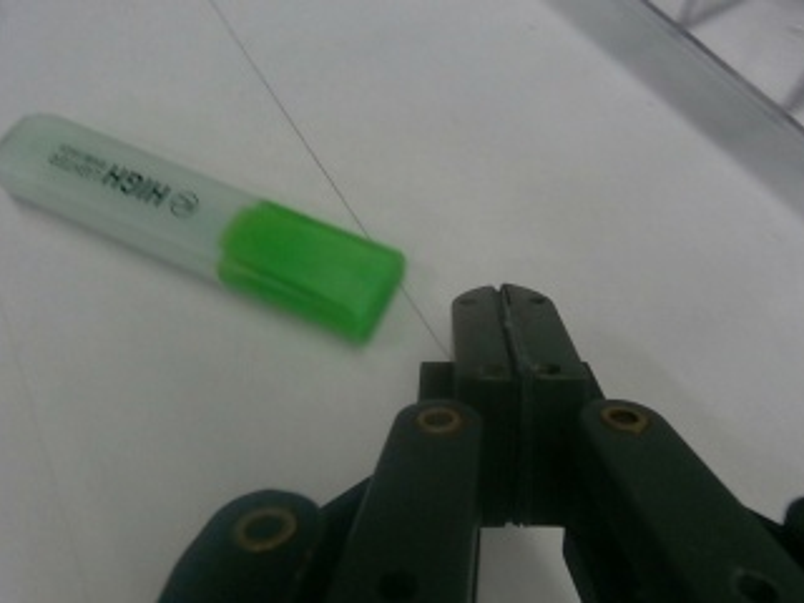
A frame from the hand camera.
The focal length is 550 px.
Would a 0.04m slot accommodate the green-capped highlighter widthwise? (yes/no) yes
